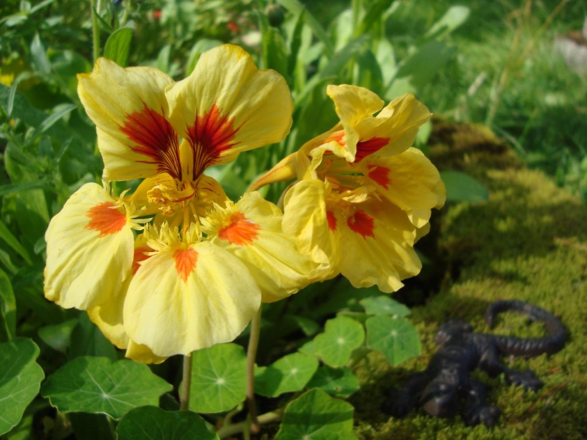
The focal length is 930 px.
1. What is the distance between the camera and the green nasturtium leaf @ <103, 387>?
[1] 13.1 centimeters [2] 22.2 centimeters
2
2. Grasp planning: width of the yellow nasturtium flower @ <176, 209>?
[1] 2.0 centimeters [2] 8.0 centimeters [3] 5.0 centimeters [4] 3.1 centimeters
3
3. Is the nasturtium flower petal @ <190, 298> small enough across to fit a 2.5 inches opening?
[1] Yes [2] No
1
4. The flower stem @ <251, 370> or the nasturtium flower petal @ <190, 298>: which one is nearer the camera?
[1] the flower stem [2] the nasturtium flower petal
2
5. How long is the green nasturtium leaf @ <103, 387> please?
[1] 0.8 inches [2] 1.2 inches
2
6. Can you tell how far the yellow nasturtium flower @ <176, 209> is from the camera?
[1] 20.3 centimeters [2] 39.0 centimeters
1
